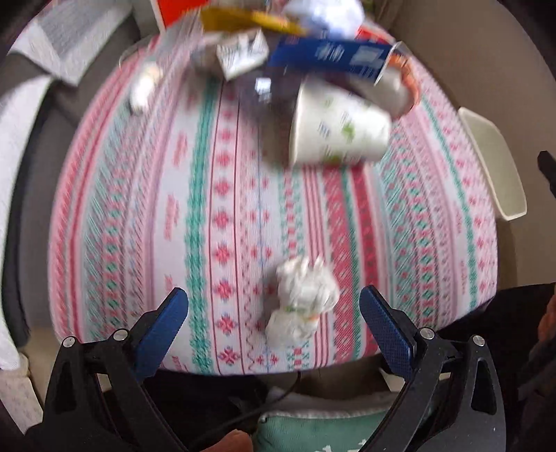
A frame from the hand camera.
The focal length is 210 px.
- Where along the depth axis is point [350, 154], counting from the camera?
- I'd say 145 millimetres.
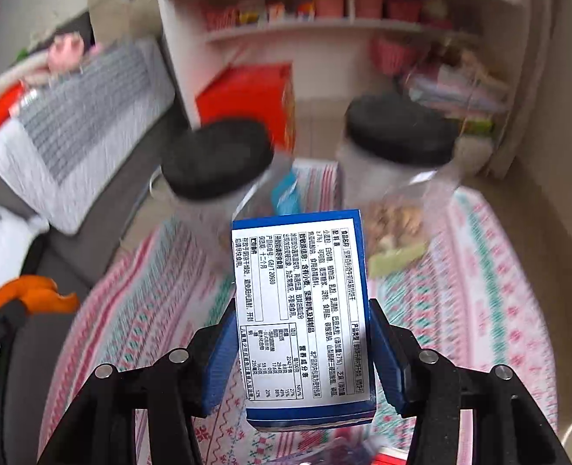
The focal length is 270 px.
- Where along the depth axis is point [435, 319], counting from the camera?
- I'd say 232 millimetres.
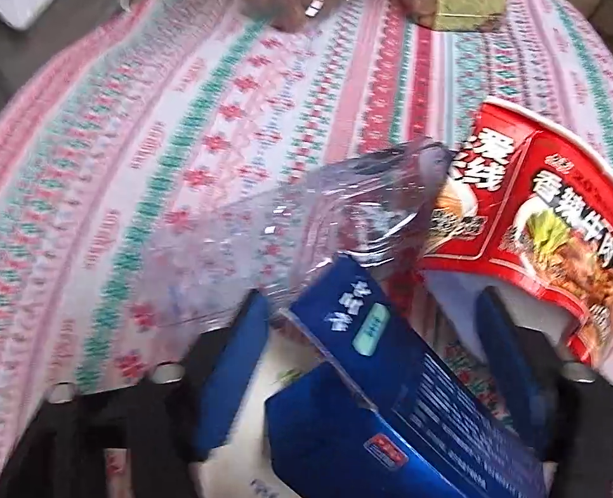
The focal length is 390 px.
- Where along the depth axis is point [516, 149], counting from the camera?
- I'd say 143 millimetres.
